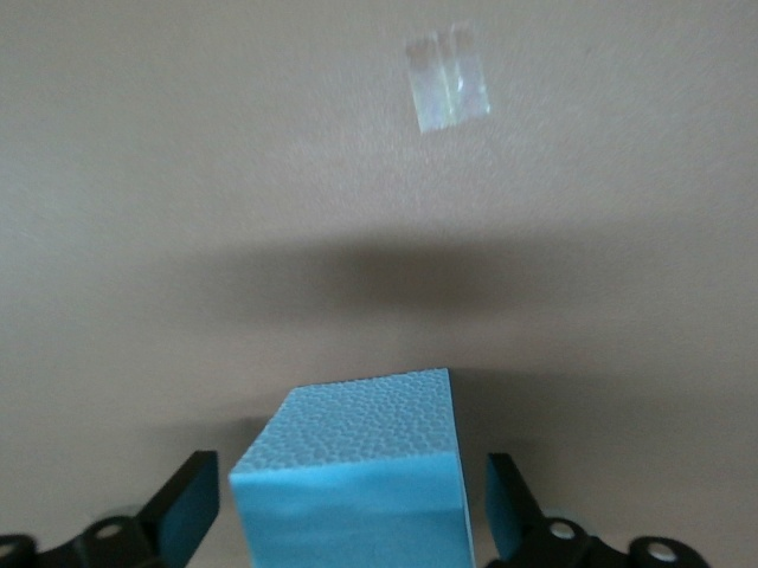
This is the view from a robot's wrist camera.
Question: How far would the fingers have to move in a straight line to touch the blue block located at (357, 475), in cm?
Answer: 5.2 centimetres

